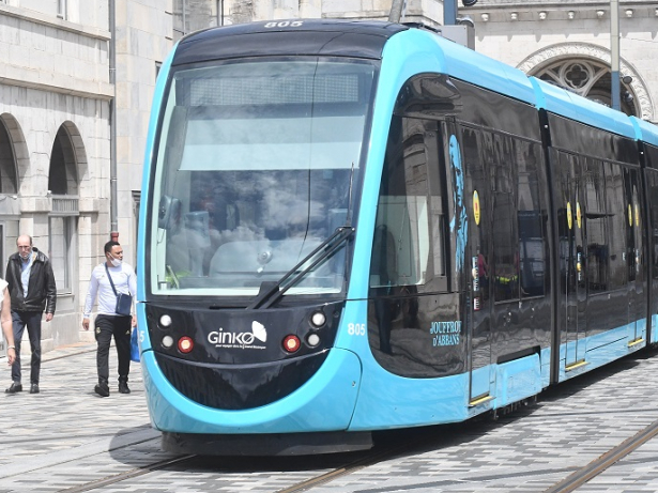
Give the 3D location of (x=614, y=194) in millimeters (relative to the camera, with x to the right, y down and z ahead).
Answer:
(3160, -580, 19070)

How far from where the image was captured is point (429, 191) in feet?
39.4

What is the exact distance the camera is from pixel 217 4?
32.3 meters

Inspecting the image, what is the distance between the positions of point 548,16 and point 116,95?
35.5 meters

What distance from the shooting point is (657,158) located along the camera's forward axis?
74.5ft

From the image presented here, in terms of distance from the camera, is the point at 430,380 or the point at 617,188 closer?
the point at 430,380

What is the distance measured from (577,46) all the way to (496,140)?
157 ft

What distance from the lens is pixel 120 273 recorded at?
1784 centimetres

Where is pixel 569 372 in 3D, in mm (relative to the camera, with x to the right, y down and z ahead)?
(2258, 1184, 16178)

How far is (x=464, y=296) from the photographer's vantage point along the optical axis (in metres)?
12.6

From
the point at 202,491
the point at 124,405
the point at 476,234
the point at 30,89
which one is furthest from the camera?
the point at 30,89

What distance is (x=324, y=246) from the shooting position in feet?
36.7

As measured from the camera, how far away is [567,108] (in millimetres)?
16859

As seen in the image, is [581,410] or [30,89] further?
[30,89]

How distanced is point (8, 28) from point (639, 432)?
13137mm

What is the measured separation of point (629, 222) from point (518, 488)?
404 inches

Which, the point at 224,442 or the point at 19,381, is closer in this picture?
the point at 224,442

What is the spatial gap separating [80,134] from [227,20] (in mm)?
6886

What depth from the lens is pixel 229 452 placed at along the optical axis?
1140 cm

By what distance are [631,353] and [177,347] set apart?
11655mm

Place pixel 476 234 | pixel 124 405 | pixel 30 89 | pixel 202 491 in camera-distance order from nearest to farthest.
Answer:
pixel 202 491, pixel 476 234, pixel 124 405, pixel 30 89

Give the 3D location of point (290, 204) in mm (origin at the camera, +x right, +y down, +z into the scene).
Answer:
(-255, -276, 11380)

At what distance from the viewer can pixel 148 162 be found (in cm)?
1186
